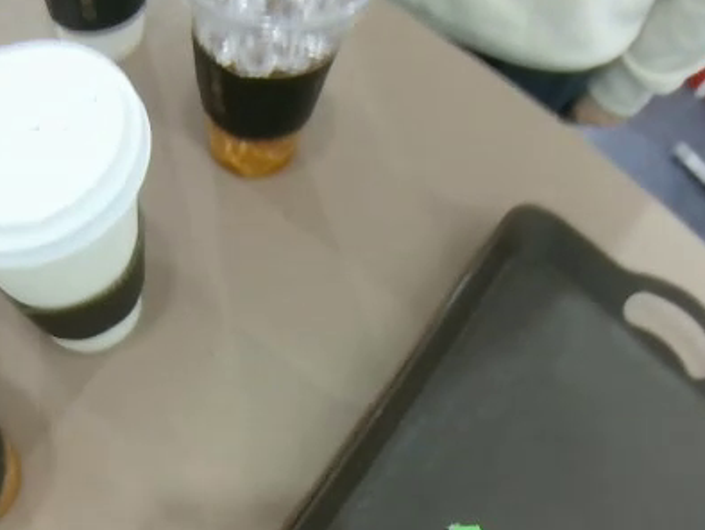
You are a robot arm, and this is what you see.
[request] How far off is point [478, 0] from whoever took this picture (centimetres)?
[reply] approximately 52.1 cm
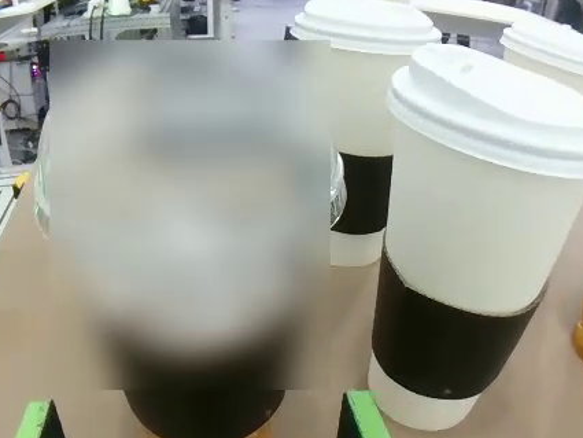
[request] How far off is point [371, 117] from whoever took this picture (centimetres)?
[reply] approximately 27.0 cm
